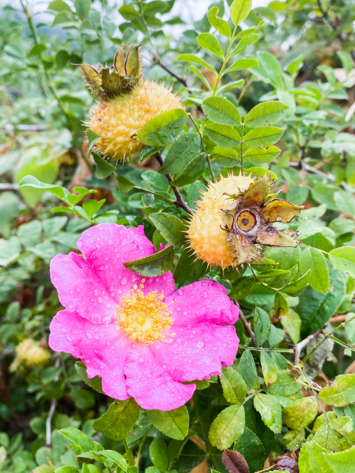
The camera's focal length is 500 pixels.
Query: Please tell me the depth of the yellow spiky fruit @ <213, 221> as seen from the camera. Give it in cm.
Result: around 13.9 cm
Query: Determine whether the spiny rose hip @ <240, 221> is narrower than 2 cm. Reply YES or NO.
Result: NO
Query: Tell me how wide the yellow flower center is. Give it in cm.
Result: around 1.6 cm
Query: How wide is the bright pink petal @ <104, 271> from the gripper's point of view in cm?
Result: around 3.3 cm
Query: How far away from the viewer does the yellow flower center sit in cm?
Result: around 16.4 cm
